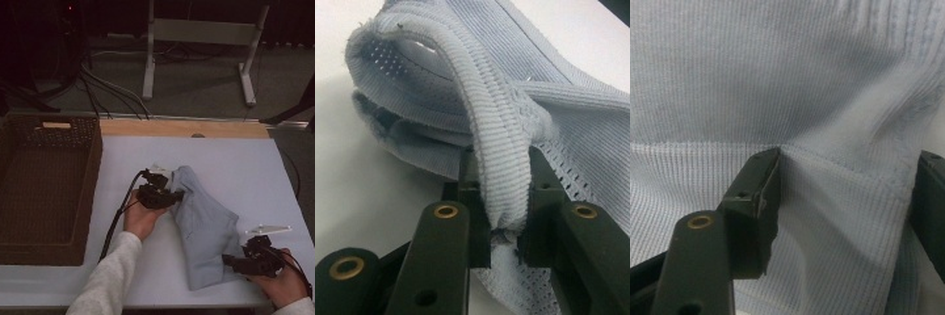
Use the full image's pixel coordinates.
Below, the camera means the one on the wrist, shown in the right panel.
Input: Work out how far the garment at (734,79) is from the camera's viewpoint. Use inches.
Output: 4 in.
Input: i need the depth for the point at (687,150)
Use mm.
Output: 118 mm.
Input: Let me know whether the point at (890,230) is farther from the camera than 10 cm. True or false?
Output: False.
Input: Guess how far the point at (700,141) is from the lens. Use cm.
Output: 12 cm.
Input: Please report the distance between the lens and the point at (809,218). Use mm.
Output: 99 mm.
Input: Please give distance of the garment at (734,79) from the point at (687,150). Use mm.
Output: 36 mm.
